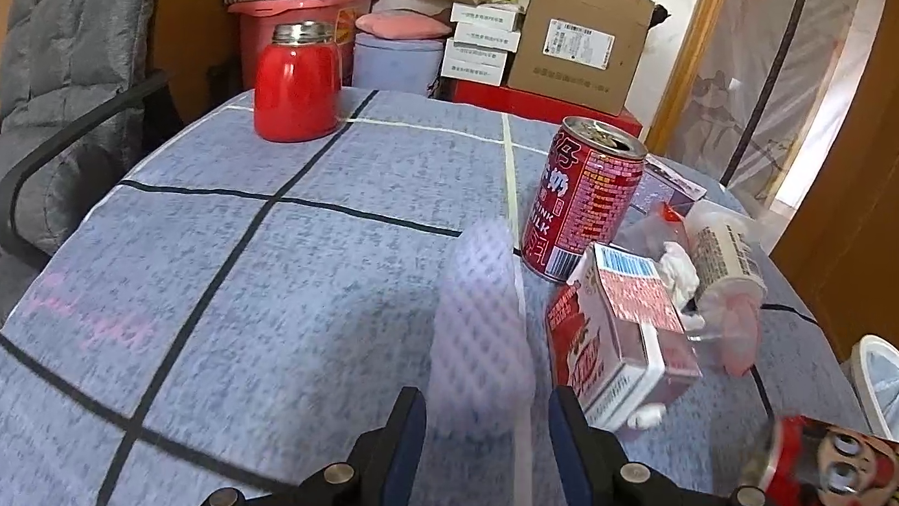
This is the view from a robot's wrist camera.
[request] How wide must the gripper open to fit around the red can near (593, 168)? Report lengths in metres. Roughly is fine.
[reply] 0.05 m.
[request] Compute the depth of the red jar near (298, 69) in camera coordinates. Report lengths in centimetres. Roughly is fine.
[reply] 26 cm.
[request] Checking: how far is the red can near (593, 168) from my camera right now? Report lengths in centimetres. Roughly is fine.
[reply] 18 cm.
